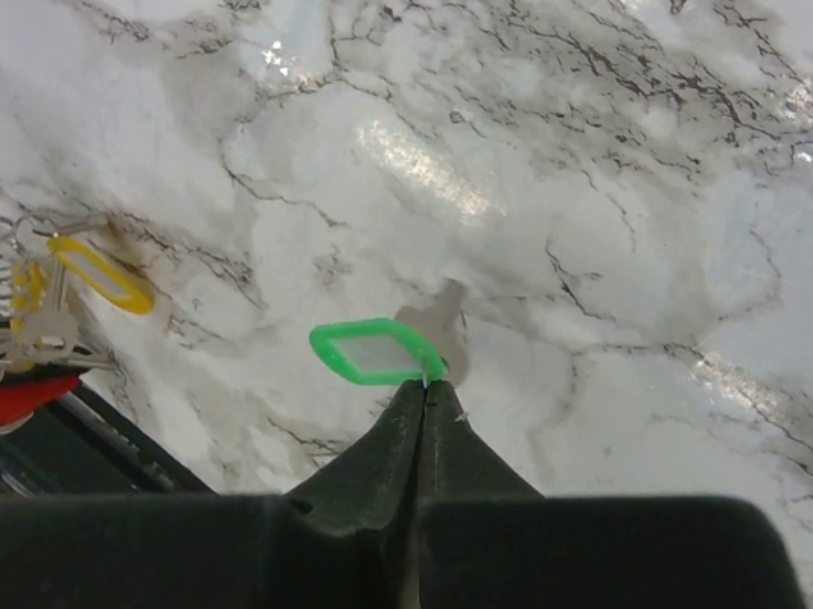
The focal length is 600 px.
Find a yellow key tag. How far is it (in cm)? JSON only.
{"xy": [114, 282], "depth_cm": 24.9}
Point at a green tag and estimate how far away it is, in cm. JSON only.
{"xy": [381, 350], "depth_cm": 14.2}
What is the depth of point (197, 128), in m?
0.223
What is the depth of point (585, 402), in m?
0.208
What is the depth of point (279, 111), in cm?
20.9
